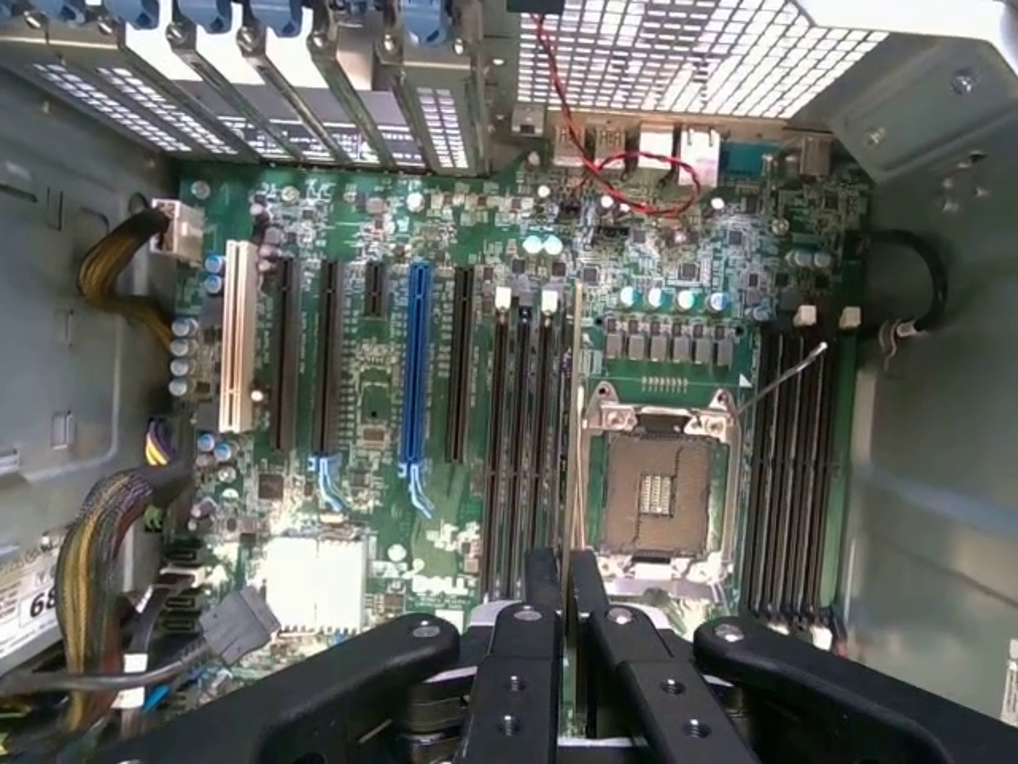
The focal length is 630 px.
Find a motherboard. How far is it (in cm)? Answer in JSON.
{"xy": [439, 378], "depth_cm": 29.1}
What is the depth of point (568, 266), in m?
0.290
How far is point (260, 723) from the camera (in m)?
0.076
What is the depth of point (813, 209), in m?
0.291
